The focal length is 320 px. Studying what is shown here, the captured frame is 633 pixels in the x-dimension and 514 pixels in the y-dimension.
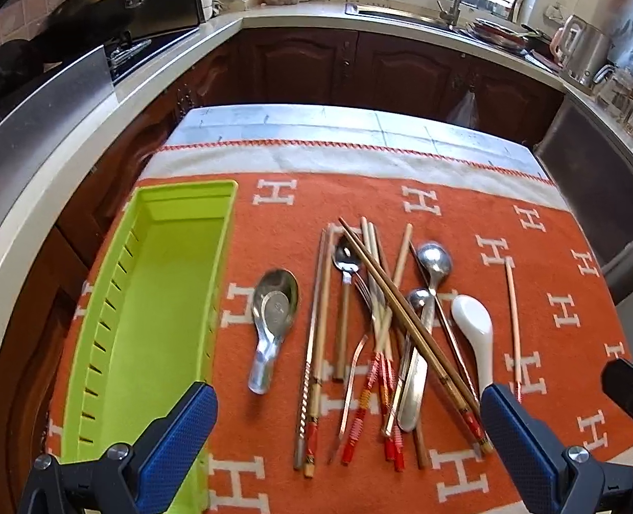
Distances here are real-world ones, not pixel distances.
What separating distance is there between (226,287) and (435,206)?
10.24 inches

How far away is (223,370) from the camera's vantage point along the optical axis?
0.24 m

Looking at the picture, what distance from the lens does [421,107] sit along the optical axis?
0.95 m

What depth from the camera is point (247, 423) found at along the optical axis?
0.21 meters

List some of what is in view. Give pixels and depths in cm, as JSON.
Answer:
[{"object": "white ceramic spoon", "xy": [476, 338], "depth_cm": 24.3}, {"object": "lone chopstick", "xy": [513, 319], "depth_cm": 27.2}, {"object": "wide steel spoon", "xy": [272, 316], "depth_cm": 26.2}, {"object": "empty lime-green tray", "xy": [162, 308], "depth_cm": 26.7}]

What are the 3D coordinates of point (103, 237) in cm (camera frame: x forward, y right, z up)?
(38.5, -31.2, 3.8)

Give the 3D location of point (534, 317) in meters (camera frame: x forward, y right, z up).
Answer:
(0.277, 0.235, -0.059)

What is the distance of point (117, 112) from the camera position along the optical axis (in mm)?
341

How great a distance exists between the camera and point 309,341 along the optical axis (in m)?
0.25

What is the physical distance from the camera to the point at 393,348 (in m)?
0.25

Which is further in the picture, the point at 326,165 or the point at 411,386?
the point at 326,165

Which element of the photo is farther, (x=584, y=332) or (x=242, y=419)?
(x=584, y=332)

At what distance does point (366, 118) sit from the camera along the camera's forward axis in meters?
0.50

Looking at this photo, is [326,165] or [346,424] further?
[326,165]

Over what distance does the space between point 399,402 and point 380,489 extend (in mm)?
71

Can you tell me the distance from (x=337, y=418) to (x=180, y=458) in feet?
0.54

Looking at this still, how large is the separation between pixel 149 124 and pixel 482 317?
1.878 feet

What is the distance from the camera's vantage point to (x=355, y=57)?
2.731 ft
